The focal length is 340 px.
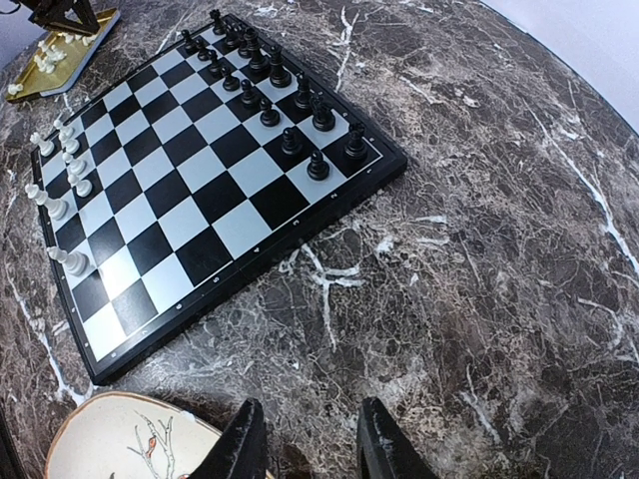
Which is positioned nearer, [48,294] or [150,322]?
[150,322]

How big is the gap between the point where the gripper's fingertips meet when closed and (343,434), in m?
0.122

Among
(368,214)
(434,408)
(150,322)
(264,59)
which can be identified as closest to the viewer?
(434,408)

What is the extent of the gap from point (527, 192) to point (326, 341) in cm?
19.5

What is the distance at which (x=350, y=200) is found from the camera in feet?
0.760

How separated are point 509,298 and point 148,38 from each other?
48.9 centimetres

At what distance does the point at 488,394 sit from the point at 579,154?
231 mm

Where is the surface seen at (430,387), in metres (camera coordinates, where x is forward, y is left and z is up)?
(0.196, -0.077, -0.094)

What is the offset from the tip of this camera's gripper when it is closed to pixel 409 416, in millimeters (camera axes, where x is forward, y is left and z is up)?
(97, -62, -59)

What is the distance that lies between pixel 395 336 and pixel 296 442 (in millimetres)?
94

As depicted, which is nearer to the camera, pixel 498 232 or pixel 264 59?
pixel 498 232

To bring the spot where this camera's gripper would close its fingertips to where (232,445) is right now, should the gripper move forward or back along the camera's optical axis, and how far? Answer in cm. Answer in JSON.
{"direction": "back", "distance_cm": 2.6}

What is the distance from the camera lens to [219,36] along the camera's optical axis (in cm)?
31.3

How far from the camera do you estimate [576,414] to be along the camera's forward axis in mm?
173

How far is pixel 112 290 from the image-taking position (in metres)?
0.222

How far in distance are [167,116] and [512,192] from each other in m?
0.300

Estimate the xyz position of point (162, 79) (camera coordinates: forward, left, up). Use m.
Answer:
(0.298, 0.150, 0.163)

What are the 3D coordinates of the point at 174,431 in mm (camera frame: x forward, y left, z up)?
(184, 87, -122)

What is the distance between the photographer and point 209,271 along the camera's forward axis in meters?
0.221

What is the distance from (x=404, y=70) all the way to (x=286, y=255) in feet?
0.688

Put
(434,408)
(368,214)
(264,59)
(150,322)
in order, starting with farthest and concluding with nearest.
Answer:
(264,59)
(368,214)
(150,322)
(434,408)

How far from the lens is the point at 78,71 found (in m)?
0.347

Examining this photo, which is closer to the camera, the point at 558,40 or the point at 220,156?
the point at 220,156

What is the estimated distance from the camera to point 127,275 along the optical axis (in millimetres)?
225

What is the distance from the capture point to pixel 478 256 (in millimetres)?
222

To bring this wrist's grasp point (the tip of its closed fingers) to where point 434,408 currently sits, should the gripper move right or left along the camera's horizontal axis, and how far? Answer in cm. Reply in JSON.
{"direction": "right", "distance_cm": 7.9}

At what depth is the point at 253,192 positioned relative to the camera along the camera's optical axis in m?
0.238
